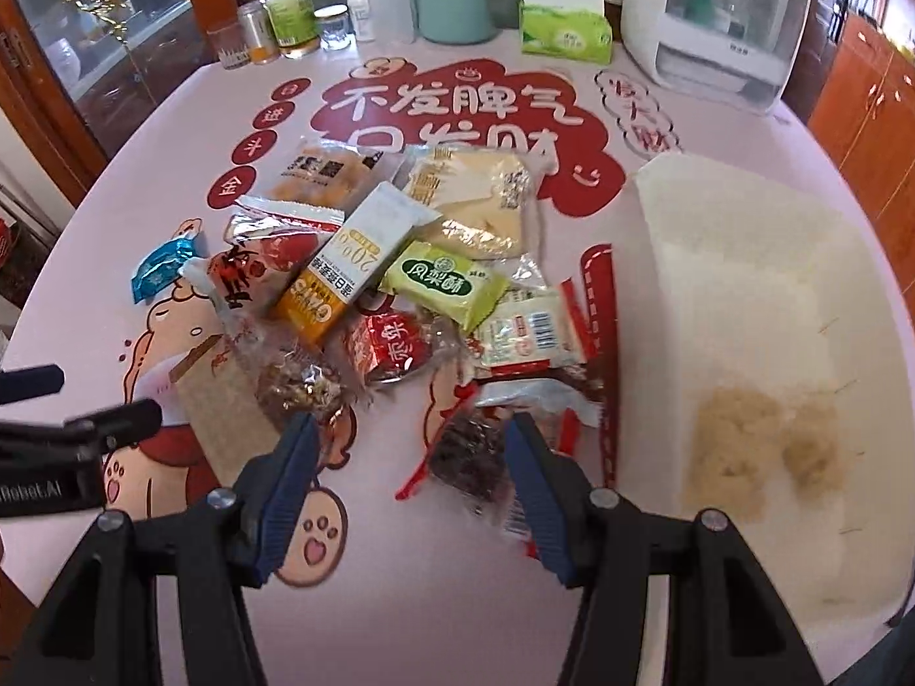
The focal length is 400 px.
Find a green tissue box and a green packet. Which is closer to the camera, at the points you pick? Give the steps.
Green tissue box: at (567, 29), depth ≈ 40.5 cm
Green packet: at (445, 285), depth ≈ 23.2 cm
Compare the depths: 23.2 < 40.5
Answer: green packet
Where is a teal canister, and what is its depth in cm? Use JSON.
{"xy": [455, 0], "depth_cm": 41.8}
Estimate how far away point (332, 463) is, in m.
0.223
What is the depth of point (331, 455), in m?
0.226
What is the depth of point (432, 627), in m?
0.169
